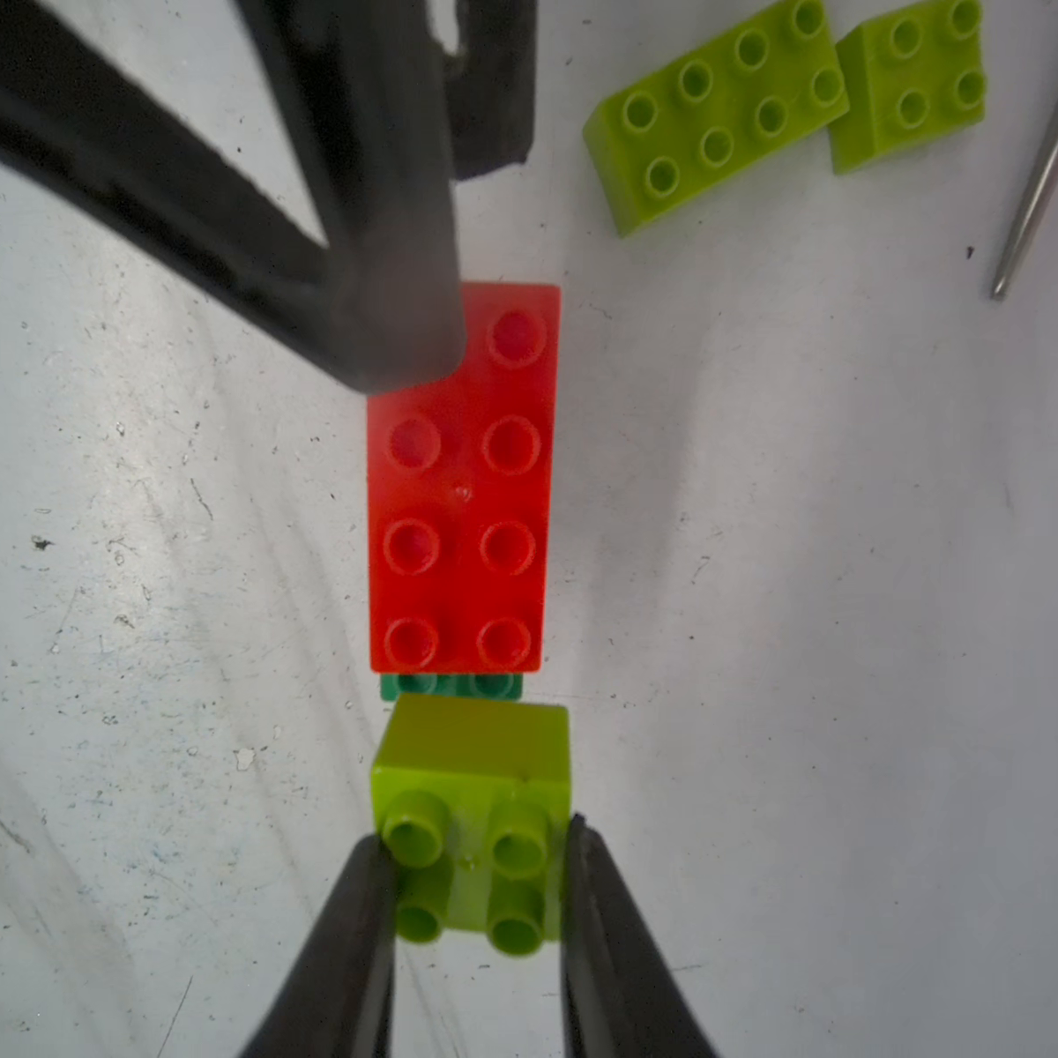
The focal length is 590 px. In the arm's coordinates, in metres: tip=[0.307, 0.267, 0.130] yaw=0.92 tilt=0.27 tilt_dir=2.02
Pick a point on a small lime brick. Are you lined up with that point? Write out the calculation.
Small lime brick: at (473, 756)
Spot straight below the gripper: (479, 867)
Gap right in the picture ≈ -0.001 m
Gap up in the picture ≈ 0.017 m
Picture right, in the arm's axes = (cos(yaw), sin(yaw)) = (cos(0.92), sin(0.92)) = (0.606, 0.796)
Picture up, in the arm's axes = (-sin(yaw), cos(yaw)) = (-0.796, 0.606)
Move = gap right × picture right + gap up × picture up = -0.001 × (0.606, 0.796) + 0.017 × (-0.796, 0.606) = (-0.014, 0.010) m
New position = tip + move = (0.307, 0.267) + (-0.014, 0.010) = (0.293, 0.277) m
Distance to move = √((-0.014)² + 0.010²) = 0.017 m
Lined up (within 0.02 m)? 0.017 < 0.02, so yes
